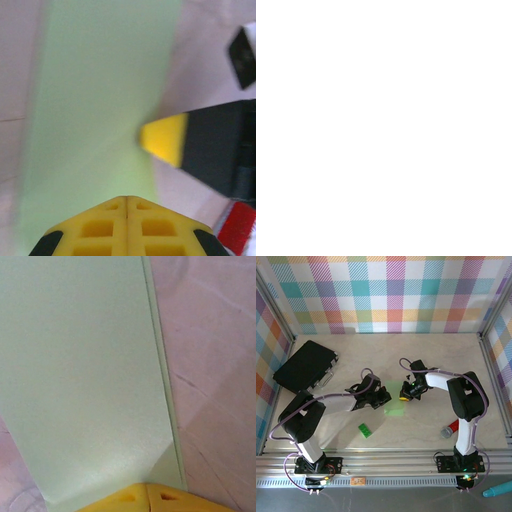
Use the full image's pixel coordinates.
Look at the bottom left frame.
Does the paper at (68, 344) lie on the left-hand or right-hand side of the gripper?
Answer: left
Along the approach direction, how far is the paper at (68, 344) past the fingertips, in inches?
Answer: about 0.4 inches
